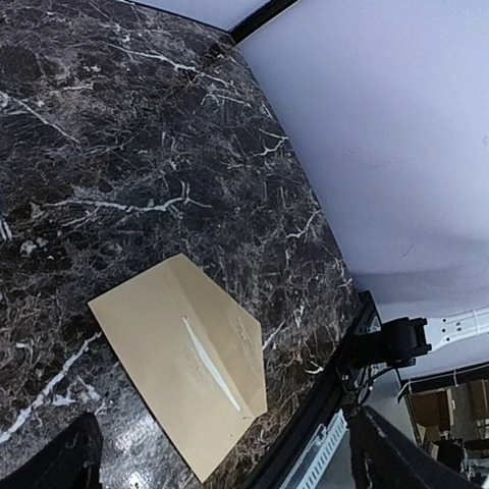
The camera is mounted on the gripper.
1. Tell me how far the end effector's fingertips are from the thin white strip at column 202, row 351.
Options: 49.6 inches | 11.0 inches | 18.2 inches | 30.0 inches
11.0 inches
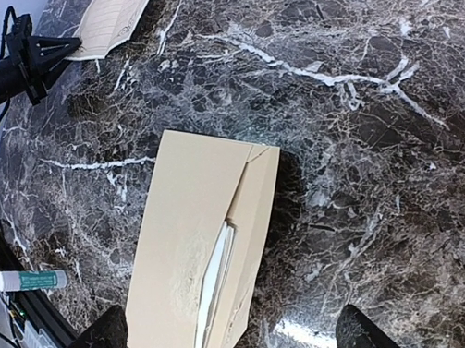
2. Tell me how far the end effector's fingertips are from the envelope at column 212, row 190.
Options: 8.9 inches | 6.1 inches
6.1 inches
